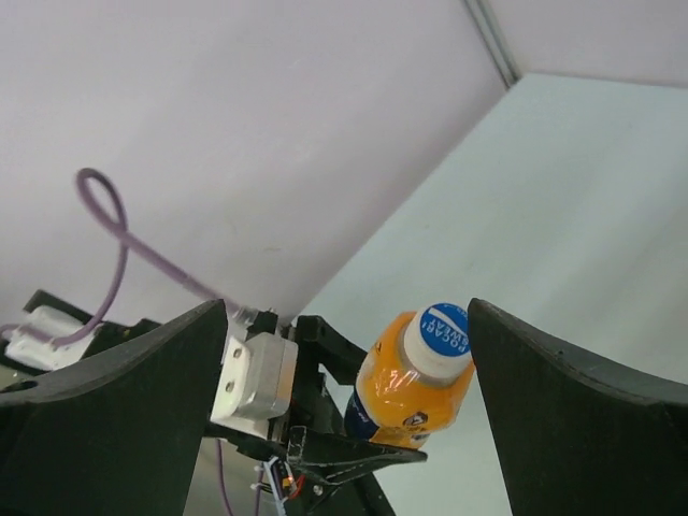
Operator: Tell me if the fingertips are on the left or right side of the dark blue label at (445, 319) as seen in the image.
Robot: left
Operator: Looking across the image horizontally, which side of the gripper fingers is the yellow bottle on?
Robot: right
